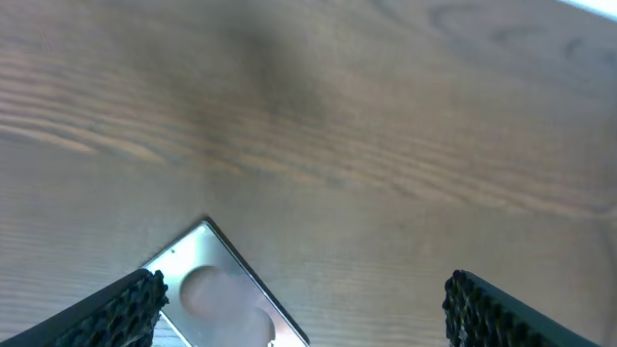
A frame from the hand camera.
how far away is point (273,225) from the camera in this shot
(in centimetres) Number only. 33.4
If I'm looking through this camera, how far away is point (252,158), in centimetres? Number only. 33.8
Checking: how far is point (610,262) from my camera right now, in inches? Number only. 18.3
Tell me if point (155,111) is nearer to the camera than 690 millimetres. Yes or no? Yes.
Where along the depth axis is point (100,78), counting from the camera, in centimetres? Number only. 30.8
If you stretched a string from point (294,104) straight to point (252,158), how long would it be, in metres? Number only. 0.077
